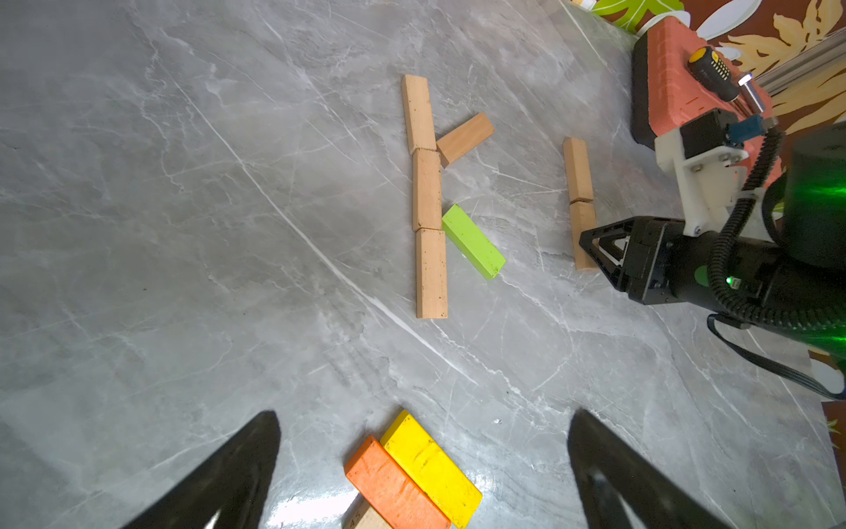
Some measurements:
**If the gripper moves 370 millimeters in the direction it points, is it still short of the green block seen at <465, 234>, or not?**
No.

**Calculate the gripper-frame translation, excluding approach, that aligns the gripper with the slanted plain plank seen at <459, 142>. (Unit: mm)**
40 millimeters right; 52 millimeters up.

**How far must the end effector move forward until its tips are level with the yellow plank seen at <410, 445>? (Unit: mm)**
~81 millimeters.

**what in-plane offset gets the end effector aligned with the yellow plank seen at <410, 445> in the wrist cam view
(Unit: mm)**
8 millimeters left; 132 millimeters down.

**How far to the left or right of where the gripper is pointing is the green block seen at <465, 234>? (Unit: mm)**
43 millimeters right.

**After a 530 millimeters push forward along its pointing axis, is the end effector still shy of the slanted plain plank seen at <459, 142>?**
No.

